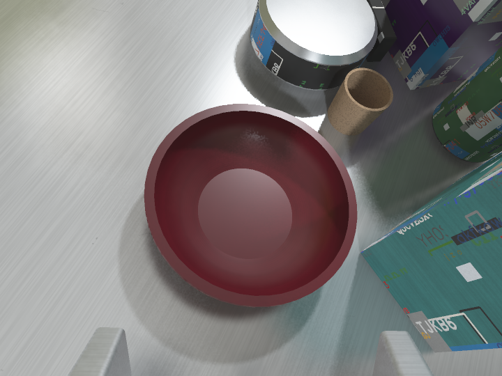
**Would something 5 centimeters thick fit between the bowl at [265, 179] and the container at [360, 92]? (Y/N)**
N

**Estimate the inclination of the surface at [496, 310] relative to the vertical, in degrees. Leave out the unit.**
0

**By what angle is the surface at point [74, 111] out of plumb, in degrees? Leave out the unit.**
90

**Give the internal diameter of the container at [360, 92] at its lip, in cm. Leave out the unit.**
3

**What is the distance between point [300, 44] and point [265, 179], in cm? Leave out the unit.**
9

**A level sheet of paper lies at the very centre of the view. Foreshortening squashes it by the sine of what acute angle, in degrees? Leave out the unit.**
63

